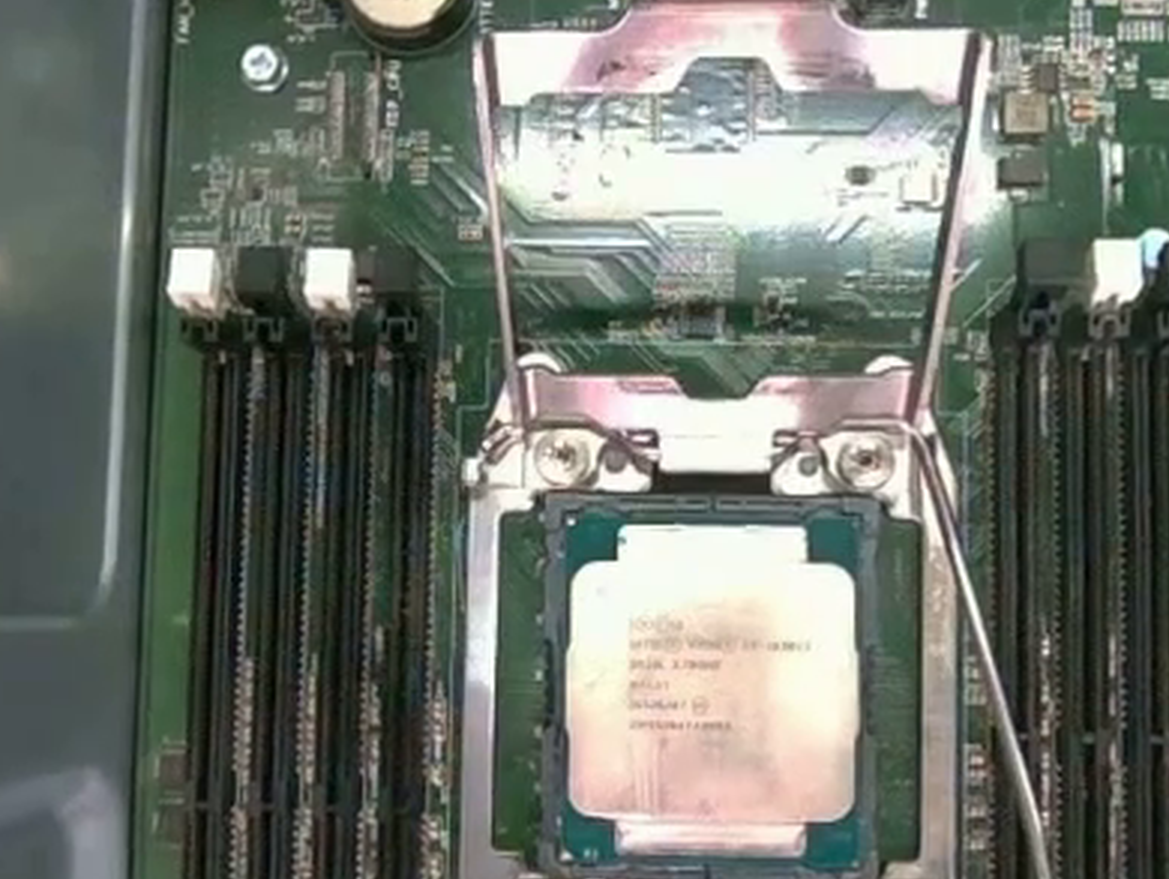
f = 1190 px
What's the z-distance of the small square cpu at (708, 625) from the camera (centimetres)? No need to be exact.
Close to 18 centimetres.

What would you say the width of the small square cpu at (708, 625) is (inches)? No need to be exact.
I'd put it at 2 inches.

